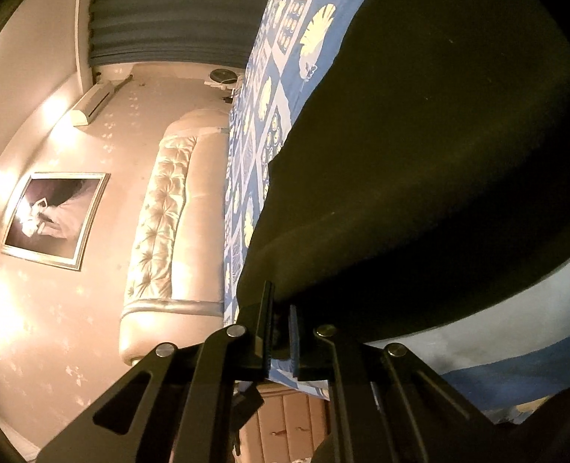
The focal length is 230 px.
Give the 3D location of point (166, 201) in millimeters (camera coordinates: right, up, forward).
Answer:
(-705, 181, 1246)

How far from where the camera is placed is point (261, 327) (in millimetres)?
87

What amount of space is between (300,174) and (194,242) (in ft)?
3.270

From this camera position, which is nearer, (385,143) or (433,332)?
(433,332)

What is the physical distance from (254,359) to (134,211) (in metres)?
1.718

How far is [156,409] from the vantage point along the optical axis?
4.0 centimetres

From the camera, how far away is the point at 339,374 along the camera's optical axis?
58 millimetres

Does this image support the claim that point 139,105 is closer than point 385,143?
No

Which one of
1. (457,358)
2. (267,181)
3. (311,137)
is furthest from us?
(267,181)

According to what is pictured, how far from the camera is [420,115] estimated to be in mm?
95

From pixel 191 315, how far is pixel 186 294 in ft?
0.338

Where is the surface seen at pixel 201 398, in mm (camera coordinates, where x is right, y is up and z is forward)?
(-22, -44, 46)

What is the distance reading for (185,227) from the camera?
1.138 m

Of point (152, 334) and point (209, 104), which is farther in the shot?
point (209, 104)

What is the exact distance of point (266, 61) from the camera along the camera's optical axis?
59.5 cm

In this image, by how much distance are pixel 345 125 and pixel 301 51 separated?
27.9 centimetres

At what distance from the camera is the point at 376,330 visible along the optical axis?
121mm

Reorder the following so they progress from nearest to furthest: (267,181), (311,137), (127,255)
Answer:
(311,137) → (267,181) → (127,255)

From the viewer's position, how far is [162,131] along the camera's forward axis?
1.776 meters

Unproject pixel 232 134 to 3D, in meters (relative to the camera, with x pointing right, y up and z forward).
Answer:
(-0.346, 0.647, 1.419)

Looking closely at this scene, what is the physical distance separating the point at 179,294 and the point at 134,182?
3.635ft

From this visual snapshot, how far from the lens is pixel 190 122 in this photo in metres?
1.541

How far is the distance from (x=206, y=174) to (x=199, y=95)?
148.6cm
